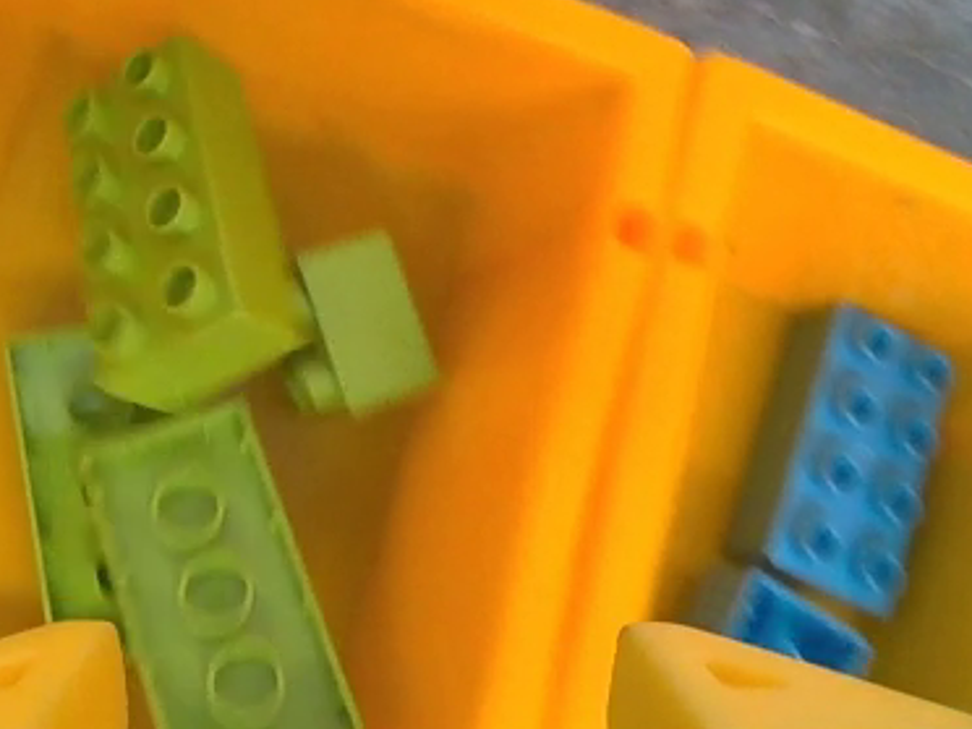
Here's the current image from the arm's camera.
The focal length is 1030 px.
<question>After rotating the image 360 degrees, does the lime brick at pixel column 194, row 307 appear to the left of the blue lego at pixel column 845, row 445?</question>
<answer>yes</answer>
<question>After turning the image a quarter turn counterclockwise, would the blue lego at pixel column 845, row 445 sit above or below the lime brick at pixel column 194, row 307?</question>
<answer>above</answer>
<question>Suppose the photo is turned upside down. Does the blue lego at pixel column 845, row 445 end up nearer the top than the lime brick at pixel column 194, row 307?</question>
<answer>yes</answer>
